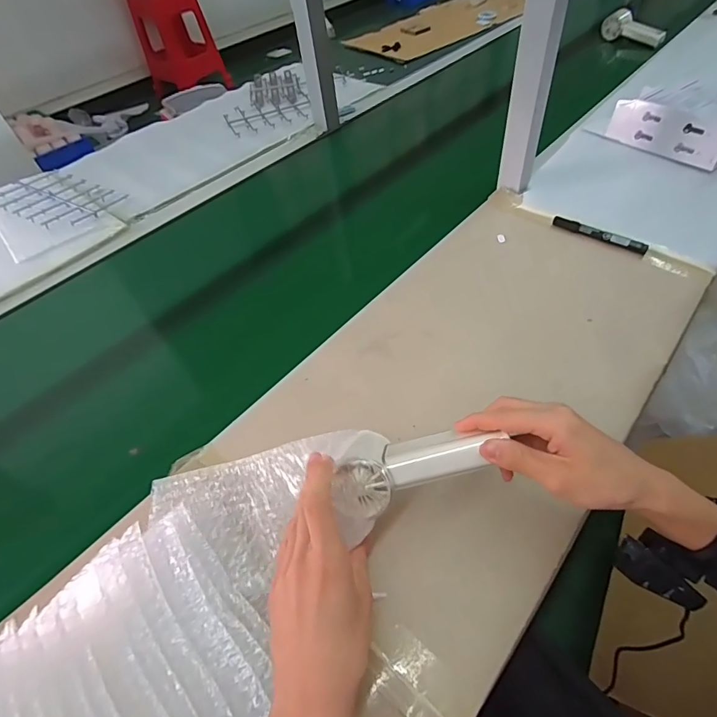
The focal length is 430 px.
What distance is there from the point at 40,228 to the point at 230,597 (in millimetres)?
684

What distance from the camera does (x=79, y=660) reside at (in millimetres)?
300

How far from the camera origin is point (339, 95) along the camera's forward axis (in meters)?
0.97

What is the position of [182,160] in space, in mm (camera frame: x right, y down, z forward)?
(-338, -387, 853)

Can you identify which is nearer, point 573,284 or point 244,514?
point 244,514

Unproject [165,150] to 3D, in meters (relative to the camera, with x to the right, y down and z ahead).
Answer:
(-0.381, -0.416, 0.877)

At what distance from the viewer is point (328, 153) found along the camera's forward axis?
0.90m

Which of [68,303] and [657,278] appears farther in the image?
[68,303]

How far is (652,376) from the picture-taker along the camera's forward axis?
1.488ft

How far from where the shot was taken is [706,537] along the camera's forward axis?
0.965ft

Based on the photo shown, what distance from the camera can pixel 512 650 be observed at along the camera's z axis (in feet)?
1.10

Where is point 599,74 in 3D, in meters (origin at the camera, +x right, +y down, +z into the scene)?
(0.676, -0.793, 1.129)

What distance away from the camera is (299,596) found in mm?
293

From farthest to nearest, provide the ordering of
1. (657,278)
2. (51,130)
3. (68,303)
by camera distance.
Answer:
(51,130)
(68,303)
(657,278)

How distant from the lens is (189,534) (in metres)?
0.38

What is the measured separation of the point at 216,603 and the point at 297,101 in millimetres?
995

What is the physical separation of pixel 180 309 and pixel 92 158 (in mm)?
471

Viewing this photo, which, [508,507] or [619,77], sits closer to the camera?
[508,507]

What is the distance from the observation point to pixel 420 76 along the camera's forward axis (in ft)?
3.21

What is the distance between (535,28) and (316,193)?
0.49 metres

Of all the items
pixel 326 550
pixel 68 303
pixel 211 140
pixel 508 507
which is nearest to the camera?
pixel 326 550

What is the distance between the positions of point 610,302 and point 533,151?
0.897ft

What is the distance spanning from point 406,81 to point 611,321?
0.79 meters
